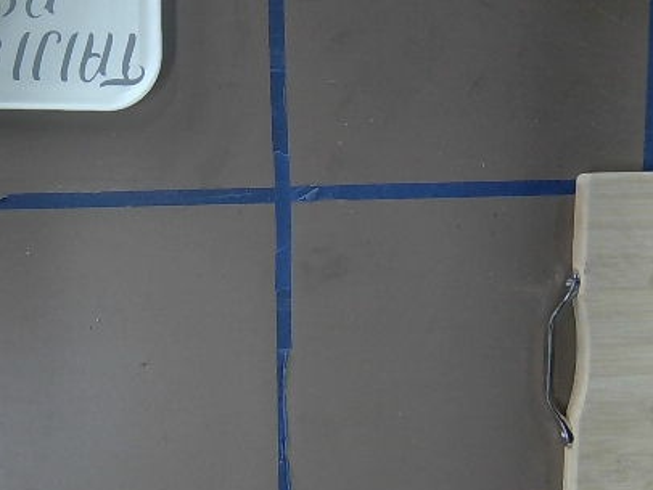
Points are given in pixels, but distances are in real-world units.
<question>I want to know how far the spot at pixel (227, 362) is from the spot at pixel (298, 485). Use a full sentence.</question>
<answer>The vector from the spot at pixel (227, 362) to the spot at pixel (298, 485) has a length of 0.099 m.</answer>
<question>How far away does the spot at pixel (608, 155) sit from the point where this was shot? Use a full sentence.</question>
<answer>Judging by eye, the spot at pixel (608, 155) is 0.497 m from the camera.</answer>
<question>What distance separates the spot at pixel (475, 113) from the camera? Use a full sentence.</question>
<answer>Looking through the camera, the spot at pixel (475, 113) is about 0.487 m away.</answer>
